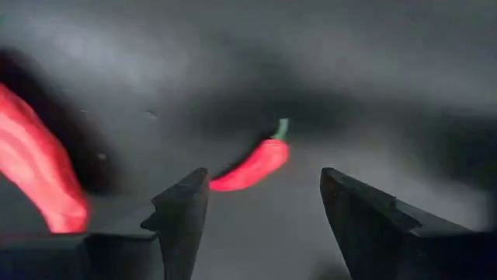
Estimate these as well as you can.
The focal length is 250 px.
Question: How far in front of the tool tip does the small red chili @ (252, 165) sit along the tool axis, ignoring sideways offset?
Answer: 33 mm

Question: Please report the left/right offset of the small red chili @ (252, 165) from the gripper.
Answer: 8 mm to the left

